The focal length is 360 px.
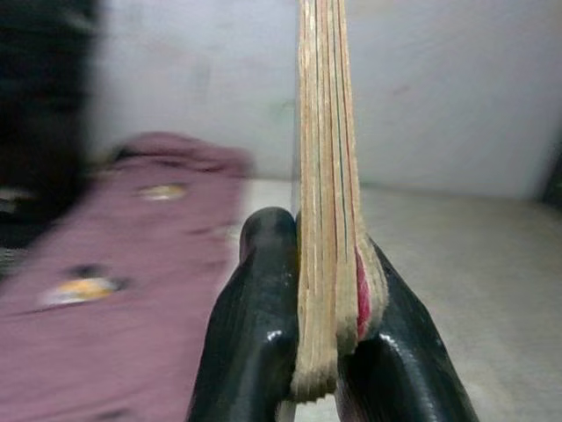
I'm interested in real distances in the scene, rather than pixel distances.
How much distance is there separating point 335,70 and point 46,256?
2.959 ft

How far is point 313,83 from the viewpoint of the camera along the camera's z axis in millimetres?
87

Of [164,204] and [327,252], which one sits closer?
[327,252]

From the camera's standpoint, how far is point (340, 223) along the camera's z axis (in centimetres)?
6.7

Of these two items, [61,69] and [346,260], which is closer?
[346,260]

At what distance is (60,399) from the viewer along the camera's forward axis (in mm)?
491

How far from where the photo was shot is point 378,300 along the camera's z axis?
61 millimetres

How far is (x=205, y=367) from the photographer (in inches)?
2.29

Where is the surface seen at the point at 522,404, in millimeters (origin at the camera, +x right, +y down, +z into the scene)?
(403, 331, 600)

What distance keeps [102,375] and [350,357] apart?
0.58 meters

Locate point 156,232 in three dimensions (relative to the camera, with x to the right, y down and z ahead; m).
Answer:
(-0.321, 0.061, 0.908)

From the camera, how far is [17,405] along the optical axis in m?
0.48

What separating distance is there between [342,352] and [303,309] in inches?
0.41

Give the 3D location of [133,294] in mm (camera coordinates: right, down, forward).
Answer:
(-296, 169, 704)

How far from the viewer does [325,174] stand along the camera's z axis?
2.86 inches

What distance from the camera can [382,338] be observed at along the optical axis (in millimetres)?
59

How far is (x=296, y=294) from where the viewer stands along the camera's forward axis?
6.2 centimetres

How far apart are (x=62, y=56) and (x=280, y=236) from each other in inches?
43.26

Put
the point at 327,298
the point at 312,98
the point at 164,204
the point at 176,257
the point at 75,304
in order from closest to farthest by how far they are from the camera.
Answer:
the point at 327,298 < the point at 312,98 < the point at 75,304 < the point at 176,257 < the point at 164,204

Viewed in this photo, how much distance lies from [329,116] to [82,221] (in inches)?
38.52

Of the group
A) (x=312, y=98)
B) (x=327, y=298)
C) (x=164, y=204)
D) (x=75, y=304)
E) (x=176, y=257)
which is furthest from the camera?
(x=164, y=204)

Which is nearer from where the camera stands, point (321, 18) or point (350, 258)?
point (350, 258)

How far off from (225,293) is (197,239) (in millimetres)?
862
